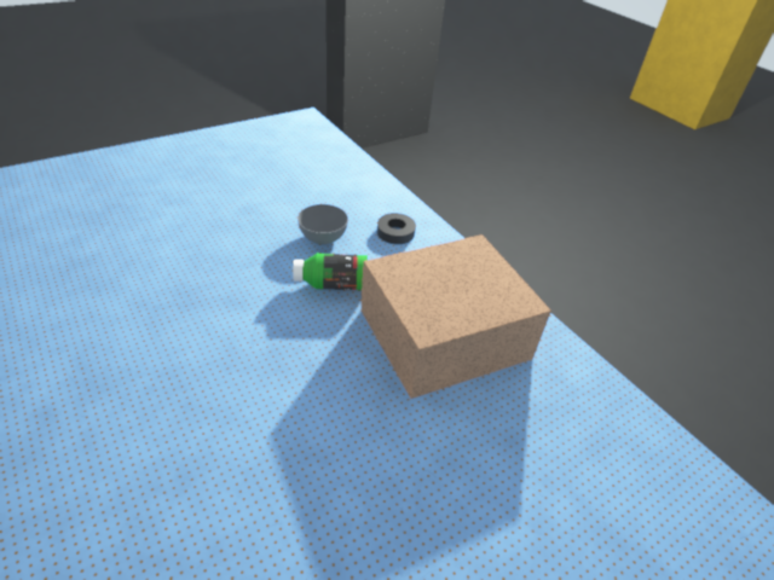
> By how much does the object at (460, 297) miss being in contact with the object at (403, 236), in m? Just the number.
0.12
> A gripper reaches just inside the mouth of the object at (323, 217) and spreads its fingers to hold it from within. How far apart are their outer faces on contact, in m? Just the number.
0.08
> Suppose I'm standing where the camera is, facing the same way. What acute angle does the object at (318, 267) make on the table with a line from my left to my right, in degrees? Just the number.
2
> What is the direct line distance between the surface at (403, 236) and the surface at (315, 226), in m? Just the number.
0.15
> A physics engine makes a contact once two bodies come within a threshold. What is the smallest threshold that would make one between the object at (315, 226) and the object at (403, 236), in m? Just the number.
0.05
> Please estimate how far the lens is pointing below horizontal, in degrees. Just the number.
42
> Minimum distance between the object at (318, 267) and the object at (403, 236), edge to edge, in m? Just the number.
0.09
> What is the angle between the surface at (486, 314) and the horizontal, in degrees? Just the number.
0
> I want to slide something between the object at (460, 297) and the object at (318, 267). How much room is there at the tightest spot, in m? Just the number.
0.02
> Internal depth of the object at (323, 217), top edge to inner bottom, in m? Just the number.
0.04
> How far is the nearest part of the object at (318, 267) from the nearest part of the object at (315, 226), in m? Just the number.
0.05
